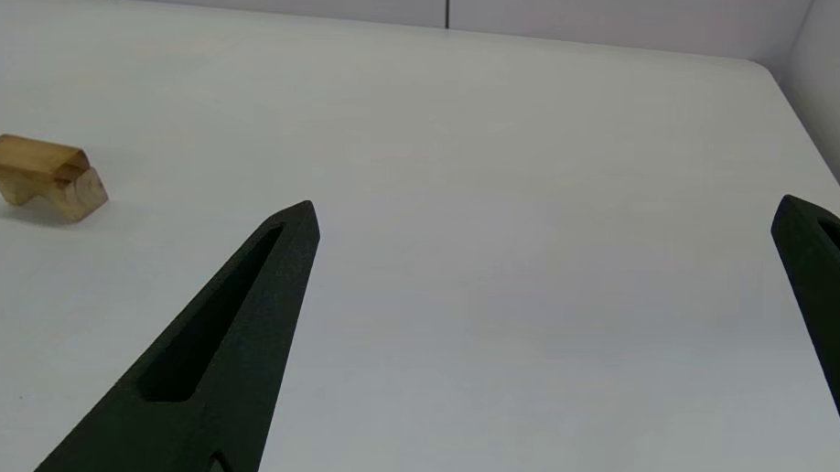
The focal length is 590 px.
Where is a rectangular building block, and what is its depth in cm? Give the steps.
Position in the image: (31, 155)
Edges: (33, 199), (48, 142)
Size in the image = sqrt((48 - 33)^2 + (199 - 142)^2) = 59 px
True size ≈ 4.0 cm
Depth = focal length * true size / size in the image = 590 * 4.0 / 59 = 40.0 cm
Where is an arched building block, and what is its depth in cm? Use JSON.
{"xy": [77, 192], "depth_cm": 38.2}
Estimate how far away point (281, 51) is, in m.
0.600
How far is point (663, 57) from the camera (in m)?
0.650
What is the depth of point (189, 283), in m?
0.356
